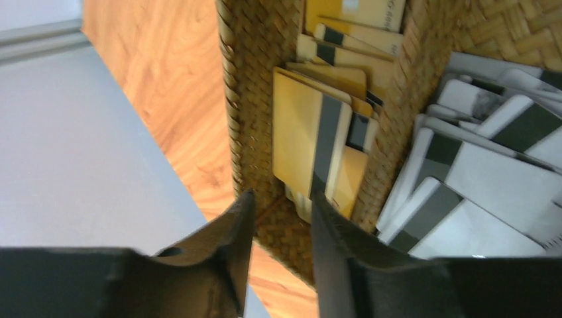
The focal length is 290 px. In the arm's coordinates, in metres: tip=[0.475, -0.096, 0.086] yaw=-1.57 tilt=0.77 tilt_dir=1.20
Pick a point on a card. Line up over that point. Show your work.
Card: at (311, 115)
Spot straight below the gripper: (331, 159)
Offset right in the image ≈ -0.017 m
Offset up in the image ≈ 0.025 m
Image right, in the arm's axes = (cos(yaw), sin(yaw)) = (cos(-1.57), sin(-1.57)) = (0.001, -1.000)
Image up, in the arm's axes = (-sin(yaw), cos(yaw)) = (1.000, 0.001)
Move = offset right × image right + offset up × image up = -0.017 × (0.001, -1.000) + 0.025 × (1.000, 0.001) = (0.025, 0.017) m
New position = tip + move = (0.475, -0.096) + (0.025, 0.017) = (0.500, -0.079) m
Length of the move = √(0.025² + 0.017²) = 0.030 m
Lined up before moving (within 0.02 m)? 0.030 ≥ 0.02, so no
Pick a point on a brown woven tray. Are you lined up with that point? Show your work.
Brown woven tray: at (508, 30)
Spot straight below the gripper: (331, 159)
Offset right in the image ≈ 0.058 m
Offset up in the image ≈ 0.080 m
Image right, in the arm's axes = (cos(yaw), sin(yaw)) = (cos(-1.57), sin(-1.57)) = (0.001, -1.000)
Image up, in the arm's axes = (-sin(yaw), cos(yaw)) = (1.000, 0.001)
Move = offset right × image right + offset up × image up = 0.058 × (0.001, -1.000) + 0.080 × (1.000, 0.001) = (0.080, -0.058) m
New position = tip + move = (0.475, -0.096) + (0.080, -0.058) = (0.555, -0.154) m
Length of the move = √(0.080² + (-0.058)²) = 0.099 m
Lined up (within 0.02 m)? 0.099 ≥ 0.02, so no
